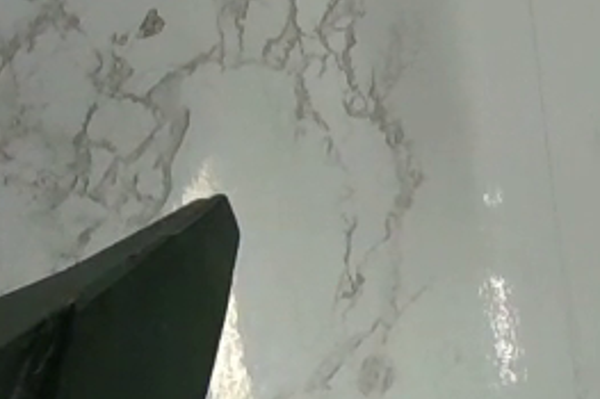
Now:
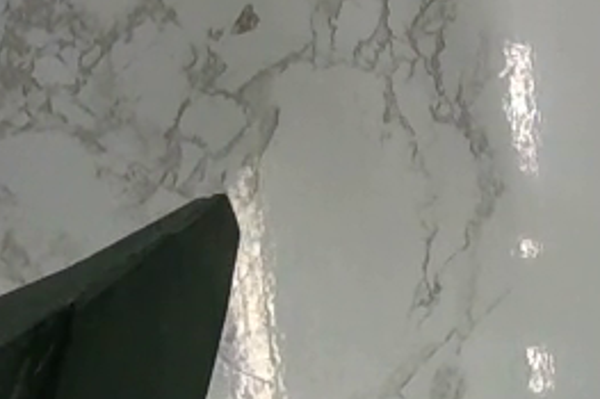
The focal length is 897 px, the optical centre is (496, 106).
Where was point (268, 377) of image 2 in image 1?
hidden
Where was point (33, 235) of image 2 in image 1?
out of view
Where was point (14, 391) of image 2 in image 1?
on the gripper
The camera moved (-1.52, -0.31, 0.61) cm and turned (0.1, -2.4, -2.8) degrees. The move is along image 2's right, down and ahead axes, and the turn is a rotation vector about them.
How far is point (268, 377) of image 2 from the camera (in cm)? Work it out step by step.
Match in image 1: hidden, so can't triangulate
Depth ≈ 24.6 cm
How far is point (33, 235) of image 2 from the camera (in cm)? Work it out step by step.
Match in image 1: out of view, so can't triangulate
Depth ≈ 21.3 cm
